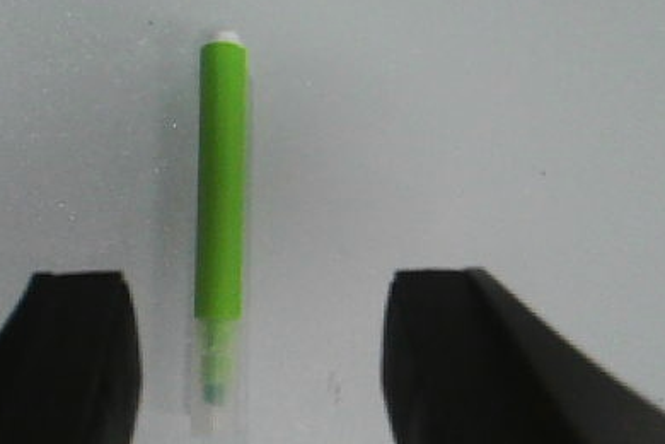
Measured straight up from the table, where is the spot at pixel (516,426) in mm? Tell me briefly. Its height is 202 millimeters.
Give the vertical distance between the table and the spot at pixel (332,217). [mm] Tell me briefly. Its height is 0 millimeters.
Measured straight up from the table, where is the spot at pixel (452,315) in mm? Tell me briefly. Its height is 185 millimeters.
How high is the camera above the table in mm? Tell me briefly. The camera is at 289 millimeters.
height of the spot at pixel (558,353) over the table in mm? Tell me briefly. Its height is 196 millimeters.
